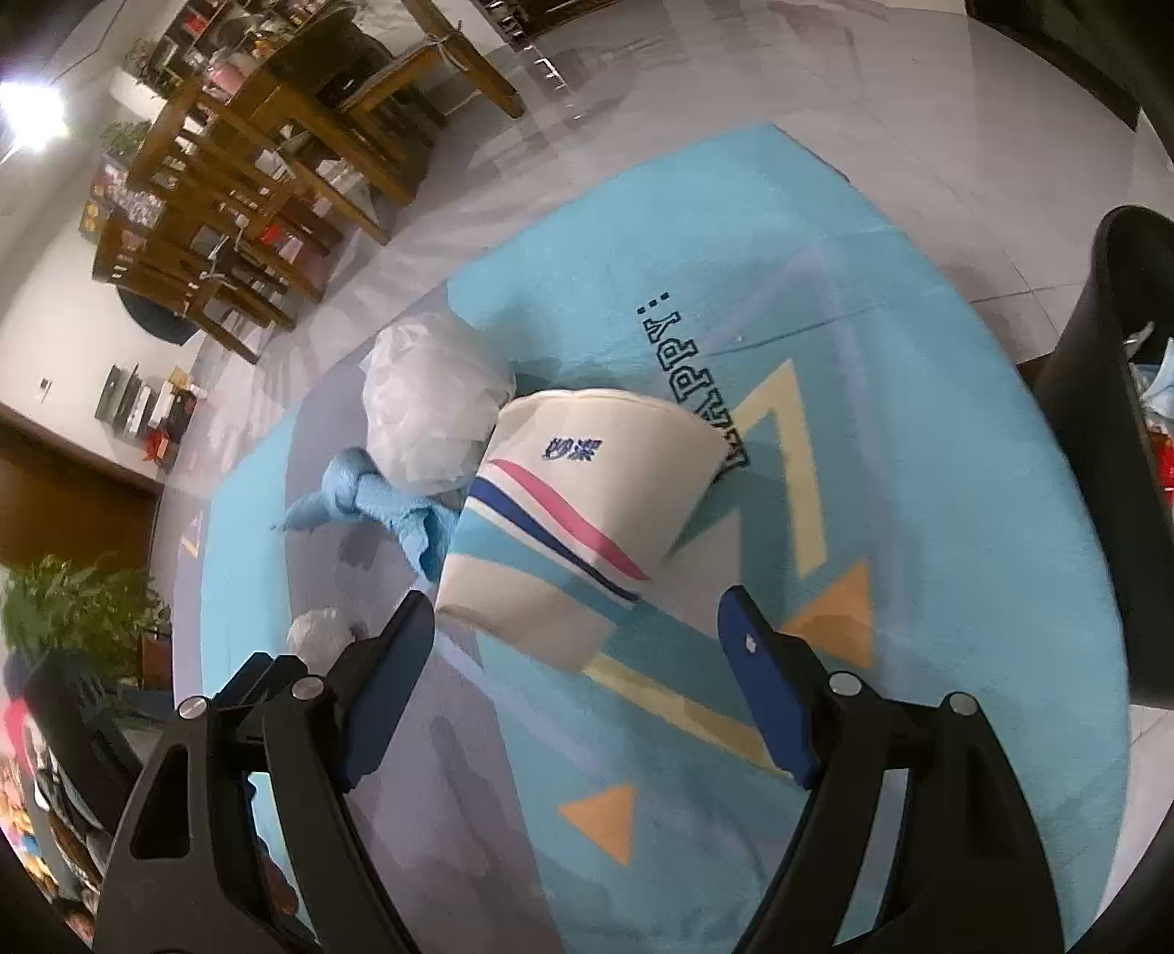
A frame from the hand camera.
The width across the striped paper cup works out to 7 cm.
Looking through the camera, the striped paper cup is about 13 cm away.
